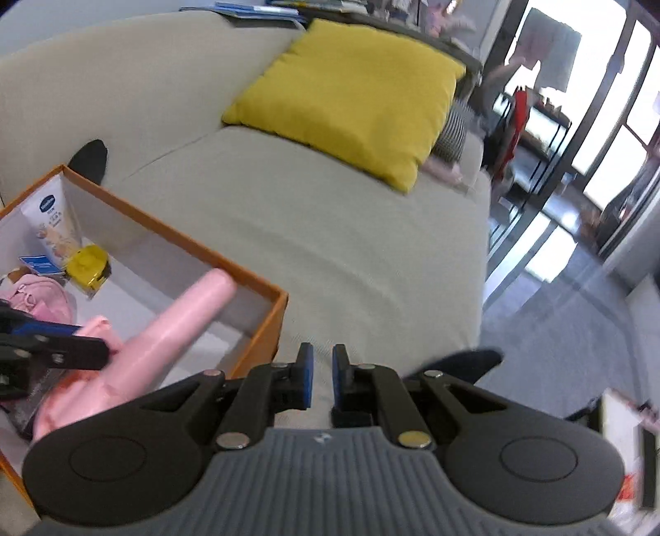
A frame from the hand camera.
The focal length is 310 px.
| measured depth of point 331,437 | 5.6 centimeters. |
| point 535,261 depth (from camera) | 142.7 centimeters. |
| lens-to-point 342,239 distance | 41.8 centimeters. |
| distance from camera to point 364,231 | 43.9 centimeters. |
